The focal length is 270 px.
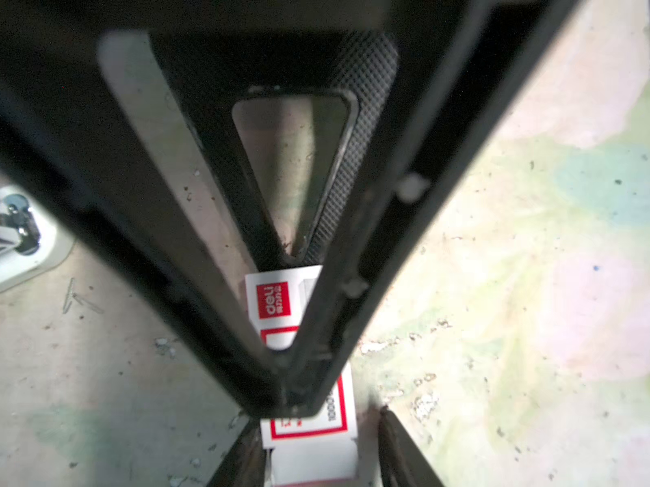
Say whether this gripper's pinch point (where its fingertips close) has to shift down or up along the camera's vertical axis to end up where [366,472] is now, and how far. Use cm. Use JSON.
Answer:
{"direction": "down", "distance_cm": 1.9}

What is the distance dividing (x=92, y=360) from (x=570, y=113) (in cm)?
19.1

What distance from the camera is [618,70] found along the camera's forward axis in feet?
0.342

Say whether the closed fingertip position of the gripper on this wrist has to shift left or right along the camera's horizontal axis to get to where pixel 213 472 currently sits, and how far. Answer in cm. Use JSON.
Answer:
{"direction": "left", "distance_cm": 3.8}

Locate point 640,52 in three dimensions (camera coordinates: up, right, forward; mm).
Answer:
(63, 112, 105)

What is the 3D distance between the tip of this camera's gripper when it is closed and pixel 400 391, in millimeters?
31

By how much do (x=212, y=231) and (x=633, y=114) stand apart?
0.512 feet

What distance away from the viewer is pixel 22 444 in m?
0.092

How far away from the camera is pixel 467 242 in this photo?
0.326 feet

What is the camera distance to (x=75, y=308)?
0.096 meters

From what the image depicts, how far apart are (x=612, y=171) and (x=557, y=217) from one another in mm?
25

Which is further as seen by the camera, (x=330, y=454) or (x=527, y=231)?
(x=527, y=231)

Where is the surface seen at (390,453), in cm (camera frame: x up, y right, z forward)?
(-5.5, 1.8, 7.3)

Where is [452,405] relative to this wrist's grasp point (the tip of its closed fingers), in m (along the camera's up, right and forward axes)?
(0.003, 0.048, 0.005)

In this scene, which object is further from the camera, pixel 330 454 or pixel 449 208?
pixel 449 208

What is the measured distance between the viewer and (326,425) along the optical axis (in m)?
0.080

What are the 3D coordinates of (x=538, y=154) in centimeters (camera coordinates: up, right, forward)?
(2.9, 7.7, 10.2)

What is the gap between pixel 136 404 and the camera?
9.4cm

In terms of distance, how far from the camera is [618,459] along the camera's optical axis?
0.094m

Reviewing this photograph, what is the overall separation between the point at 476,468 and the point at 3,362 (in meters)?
0.175

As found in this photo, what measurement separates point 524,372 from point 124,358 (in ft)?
0.474

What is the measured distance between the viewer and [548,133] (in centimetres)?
10.2

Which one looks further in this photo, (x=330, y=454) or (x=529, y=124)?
(x=529, y=124)

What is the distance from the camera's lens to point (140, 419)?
0.093 metres

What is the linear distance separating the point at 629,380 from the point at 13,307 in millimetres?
224
